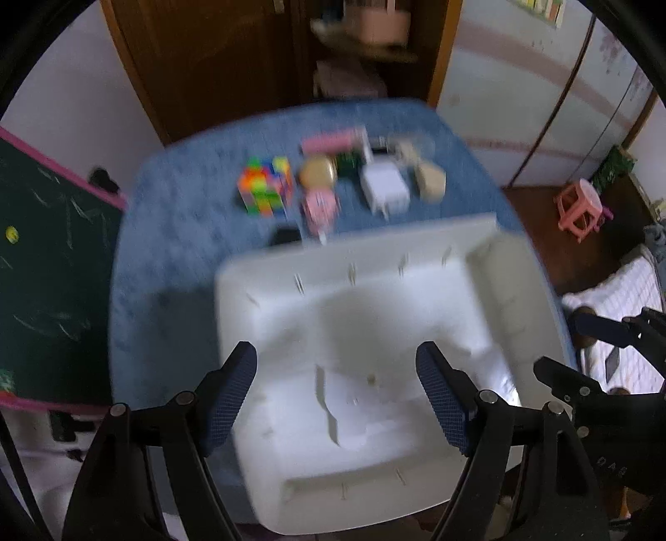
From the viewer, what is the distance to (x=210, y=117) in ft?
3.52

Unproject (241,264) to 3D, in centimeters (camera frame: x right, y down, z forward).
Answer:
(-7.8, -1.2, 20.7)

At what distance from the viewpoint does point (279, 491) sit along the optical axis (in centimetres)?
17.8

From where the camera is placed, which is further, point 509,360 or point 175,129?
point 175,129

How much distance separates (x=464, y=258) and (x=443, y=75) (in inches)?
27.14

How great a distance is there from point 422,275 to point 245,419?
9.57 inches

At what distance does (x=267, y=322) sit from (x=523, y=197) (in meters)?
1.64

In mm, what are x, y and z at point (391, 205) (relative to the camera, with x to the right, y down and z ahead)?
(74, -94, 319)

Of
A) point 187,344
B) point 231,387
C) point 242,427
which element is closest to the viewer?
point 231,387

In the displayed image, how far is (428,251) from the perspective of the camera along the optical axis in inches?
10.38

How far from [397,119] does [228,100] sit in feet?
3.59

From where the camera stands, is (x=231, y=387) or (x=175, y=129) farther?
(x=175, y=129)

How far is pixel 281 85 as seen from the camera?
1028mm

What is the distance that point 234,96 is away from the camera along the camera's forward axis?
1.01 meters

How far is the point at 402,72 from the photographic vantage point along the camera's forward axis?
2.293 feet

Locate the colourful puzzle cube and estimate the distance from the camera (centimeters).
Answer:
(267, 189), 28.7 centimeters

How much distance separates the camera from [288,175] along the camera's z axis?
315 mm

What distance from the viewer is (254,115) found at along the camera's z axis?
3.807 ft
